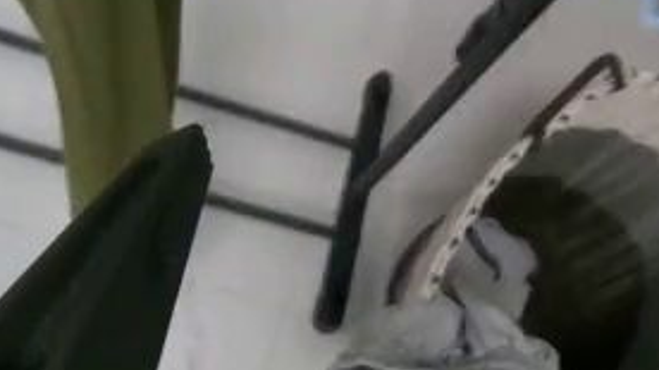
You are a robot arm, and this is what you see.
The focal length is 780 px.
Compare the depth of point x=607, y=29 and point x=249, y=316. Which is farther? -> point x=607, y=29
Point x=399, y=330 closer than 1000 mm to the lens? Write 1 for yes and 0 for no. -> 1
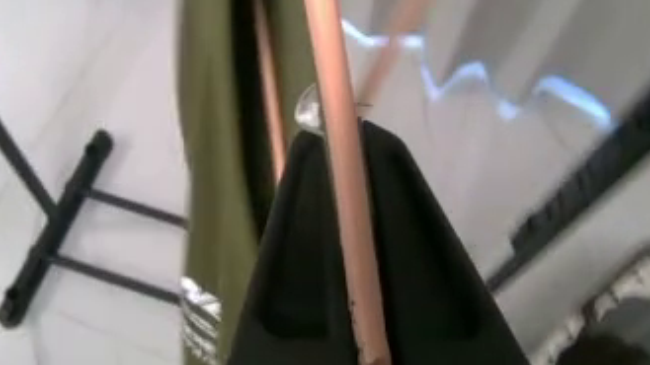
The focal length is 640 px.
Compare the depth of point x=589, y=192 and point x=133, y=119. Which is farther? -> point x=133, y=119
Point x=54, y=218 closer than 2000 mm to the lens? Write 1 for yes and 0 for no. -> 1
